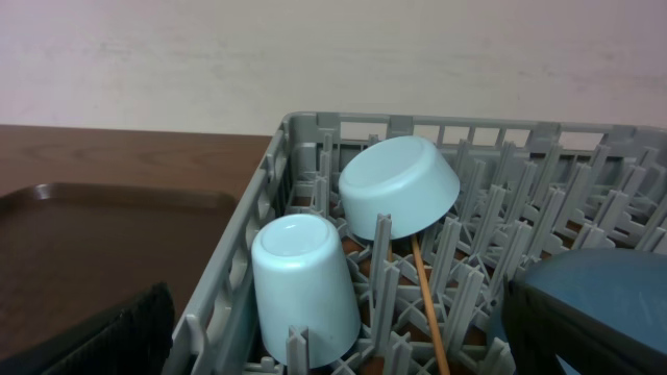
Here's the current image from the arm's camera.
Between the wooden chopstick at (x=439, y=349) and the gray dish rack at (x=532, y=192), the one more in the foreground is the wooden chopstick.
